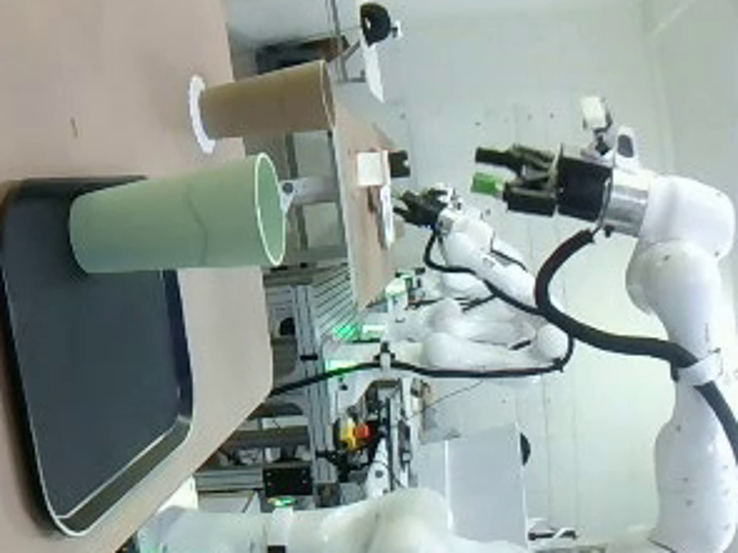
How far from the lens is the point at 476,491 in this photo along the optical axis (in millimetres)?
2771

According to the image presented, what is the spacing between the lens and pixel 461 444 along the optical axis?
2893 millimetres

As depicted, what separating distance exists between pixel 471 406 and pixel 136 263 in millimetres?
4788

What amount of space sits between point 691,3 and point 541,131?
55.40 inches

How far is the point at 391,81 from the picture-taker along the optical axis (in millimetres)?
5860

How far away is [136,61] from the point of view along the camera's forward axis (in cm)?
88.8

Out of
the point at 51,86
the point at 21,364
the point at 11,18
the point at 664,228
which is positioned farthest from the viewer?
the point at 664,228

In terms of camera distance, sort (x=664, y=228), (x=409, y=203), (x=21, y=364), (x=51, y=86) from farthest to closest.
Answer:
(x=409, y=203) > (x=664, y=228) > (x=51, y=86) > (x=21, y=364)

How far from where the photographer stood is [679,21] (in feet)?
16.689

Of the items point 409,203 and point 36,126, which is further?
point 409,203

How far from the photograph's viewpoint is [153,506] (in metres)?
0.796

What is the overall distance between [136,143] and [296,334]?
1.886m

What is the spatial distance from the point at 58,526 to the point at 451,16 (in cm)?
513.4

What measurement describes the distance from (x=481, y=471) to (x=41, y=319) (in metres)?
2.339

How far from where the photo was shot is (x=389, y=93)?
5873 mm

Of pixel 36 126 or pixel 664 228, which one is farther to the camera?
pixel 664 228

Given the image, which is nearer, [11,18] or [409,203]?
[11,18]

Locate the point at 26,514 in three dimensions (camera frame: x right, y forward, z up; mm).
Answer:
(-230, 567, -160)

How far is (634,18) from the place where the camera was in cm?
566.5

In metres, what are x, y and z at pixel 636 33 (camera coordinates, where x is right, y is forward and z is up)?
(1.788, 5.674, 1.595)

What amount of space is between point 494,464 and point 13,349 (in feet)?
7.877

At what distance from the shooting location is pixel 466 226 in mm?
2711

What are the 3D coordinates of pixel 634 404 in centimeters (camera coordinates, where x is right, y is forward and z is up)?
(179.1, 586.3, -80.9)
